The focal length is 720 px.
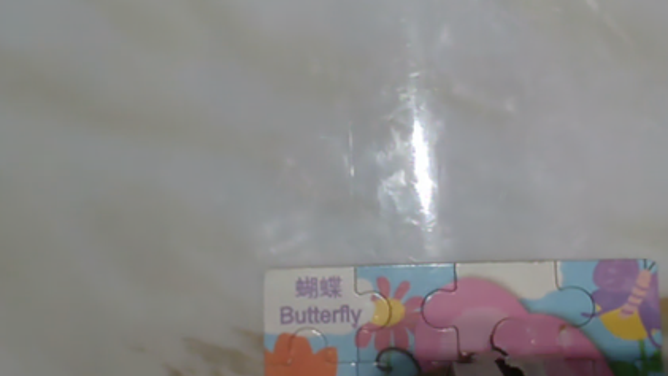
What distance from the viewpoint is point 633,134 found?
0.719 feet

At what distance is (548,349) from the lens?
213mm

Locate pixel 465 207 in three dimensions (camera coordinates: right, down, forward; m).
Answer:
(0.041, 0.006, 0.223)

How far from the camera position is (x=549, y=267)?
0.22 m

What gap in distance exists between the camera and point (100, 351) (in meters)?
0.23

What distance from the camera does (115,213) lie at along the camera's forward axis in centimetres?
23.5

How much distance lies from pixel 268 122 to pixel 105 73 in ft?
0.18

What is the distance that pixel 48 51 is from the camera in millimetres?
243

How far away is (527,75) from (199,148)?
10.7 centimetres

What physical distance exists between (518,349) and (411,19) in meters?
0.11

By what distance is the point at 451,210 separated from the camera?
8.78 inches

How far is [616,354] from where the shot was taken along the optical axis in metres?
0.21

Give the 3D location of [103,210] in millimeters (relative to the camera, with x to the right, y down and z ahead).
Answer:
(-74, 7, 235)

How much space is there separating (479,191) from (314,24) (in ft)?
0.25

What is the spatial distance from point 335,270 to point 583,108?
9.2cm

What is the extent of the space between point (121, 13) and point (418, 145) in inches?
4.18

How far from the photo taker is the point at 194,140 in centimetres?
23.5

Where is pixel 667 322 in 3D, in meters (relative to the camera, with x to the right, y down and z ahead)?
(0.101, 0.041, 0.212)
